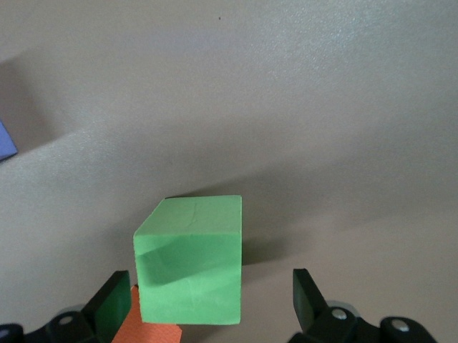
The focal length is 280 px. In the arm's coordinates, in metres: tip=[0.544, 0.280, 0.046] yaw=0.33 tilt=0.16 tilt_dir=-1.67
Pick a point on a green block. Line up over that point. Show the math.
Green block: pixel (189, 268)
Spot straight below the gripper: (212, 273)
Offset right in the image ≈ -0.009 m
Offset up in the image ≈ 0.016 m
Image right, in the arm's axes = (cos(yaw), sin(yaw)) = (cos(0.33), sin(0.33)) = (0.946, 0.324)
Image up, in the arm's axes = (-sin(yaw), cos(yaw)) = (-0.324, 0.946)
Move = offset right × image right + offset up × image up = -0.009 × (0.946, 0.324) + 0.016 × (-0.324, 0.946) = (-0.014, 0.012) m
Goal = tip + move = (0.544, 0.280) + (-0.014, 0.012) = (0.530, 0.292) m
Length of the move = √((-0.014)² + 0.012²) = 0.018 m
Lined up before moving (within 0.02 m)? 0.018 < 0.02, so yes
